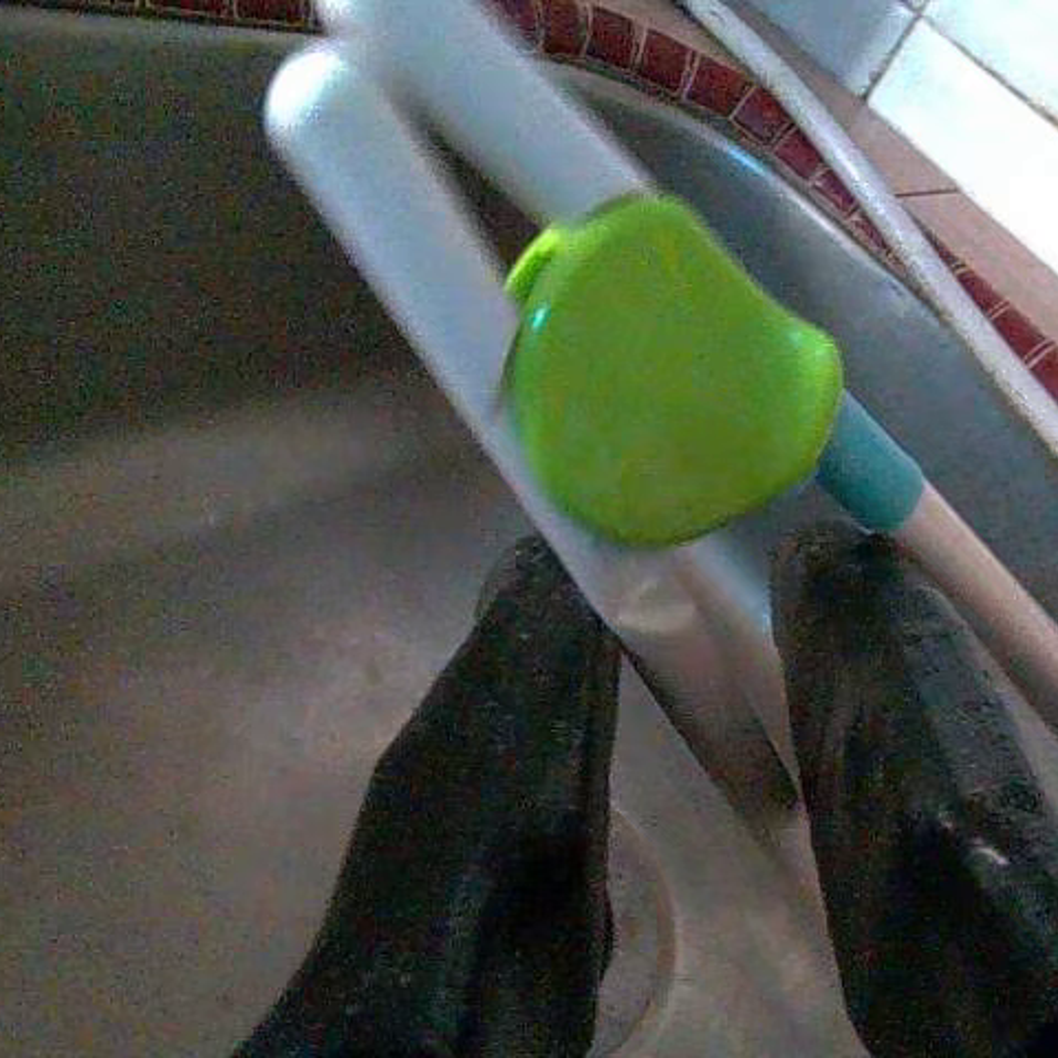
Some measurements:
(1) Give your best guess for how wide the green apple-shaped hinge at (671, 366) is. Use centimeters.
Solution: Approx. 2.7 centimeters.
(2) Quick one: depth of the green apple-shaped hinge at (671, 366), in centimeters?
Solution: Approx. 6.7 centimeters.
